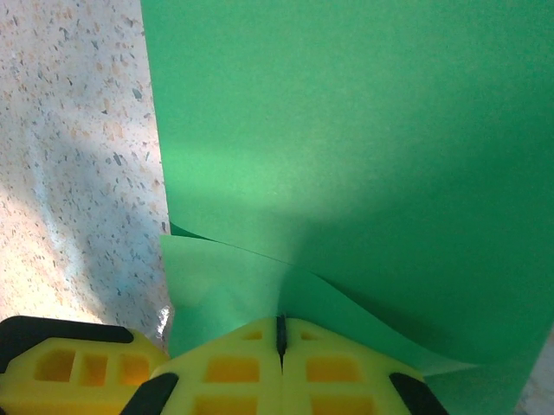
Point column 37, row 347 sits 10.3cm from the camera.
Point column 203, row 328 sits 11.4cm from the camera.
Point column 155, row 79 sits 9.6cm from the camera.
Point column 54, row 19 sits 11.5cm from the camera.
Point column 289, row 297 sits 8.9cm from the camera.
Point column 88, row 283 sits 15.9cm from the camera.
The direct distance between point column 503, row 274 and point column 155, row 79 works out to 9.7cm.
